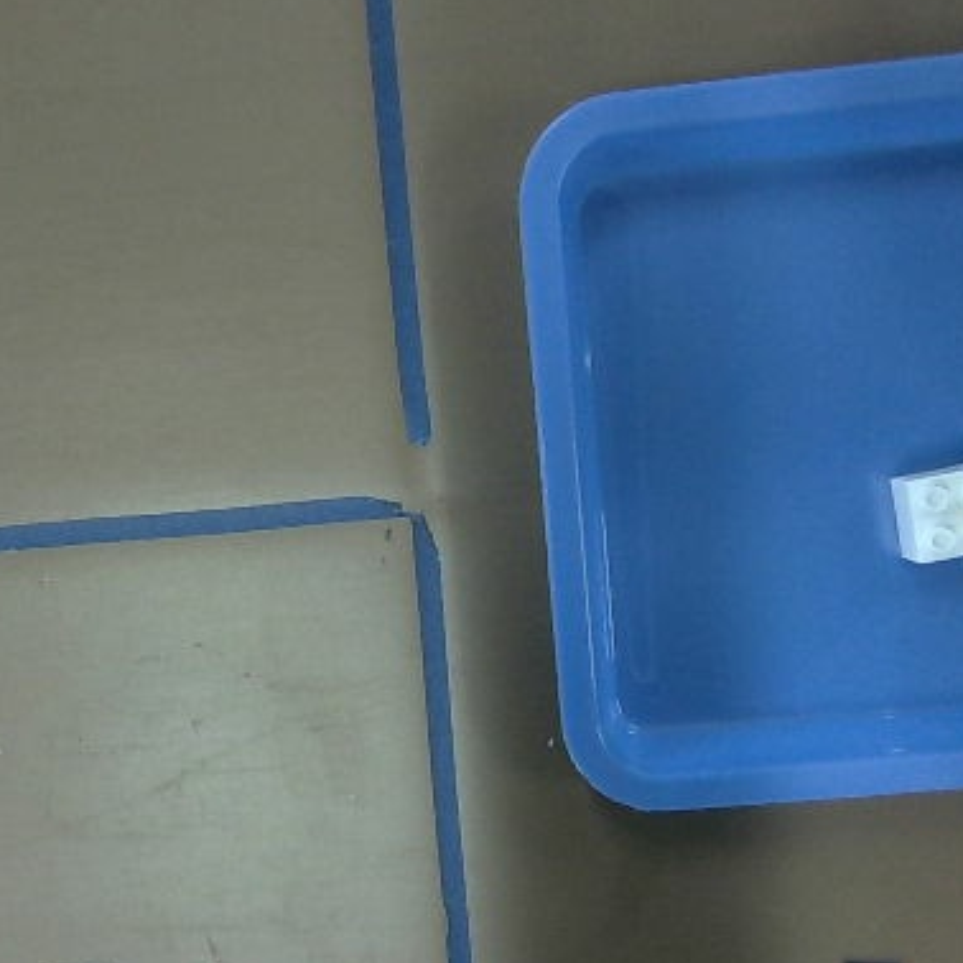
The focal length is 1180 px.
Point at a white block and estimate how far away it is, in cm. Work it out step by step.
Position in the image: (948, 510)
Edge pixels: (941, 470), (954, 556)
Span in pixels = sqrt((954 - 941)^2 + (556 - 470)^2) = 87 px
Physical span: about 3.3 cm
Depth = focal length * physical span / span in pixels = 1180 * 3.3 / 87 = 44.8 cm
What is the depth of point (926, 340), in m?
0.455
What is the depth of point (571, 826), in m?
0.491
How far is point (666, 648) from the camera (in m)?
0.477
